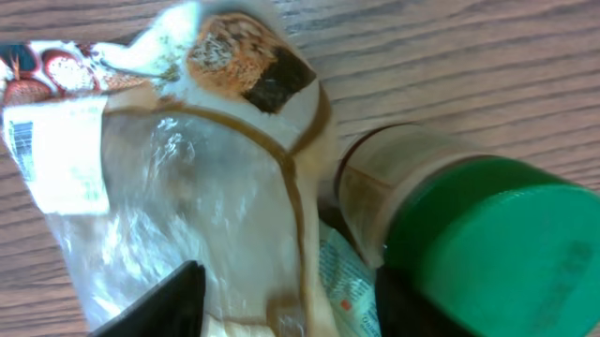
To move the view from the barcode seen at (17, 127) over to the green round lid seen at (492, 242), should the camera pan left or right?
Right
Placing cropped thumbnails of the packet seen at (217, 139) and the green round lid seen at (492, 242) side by side in their original left-to-right order, which would be at the left end, the packet seen at (217, 139) or the green round lid seen at (492, 242)?
The packet
To find the barcode seen at (17, 127) in the image after spotting the packet seen at (217, 139), should I look right or left?
Left
